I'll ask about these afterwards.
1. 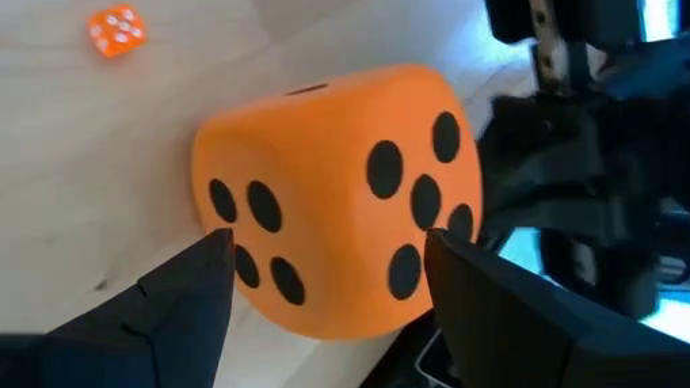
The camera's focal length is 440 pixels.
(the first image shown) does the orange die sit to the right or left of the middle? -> Left
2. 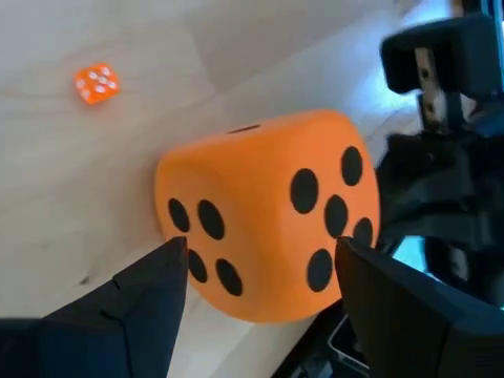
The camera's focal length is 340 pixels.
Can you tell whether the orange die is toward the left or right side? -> Left
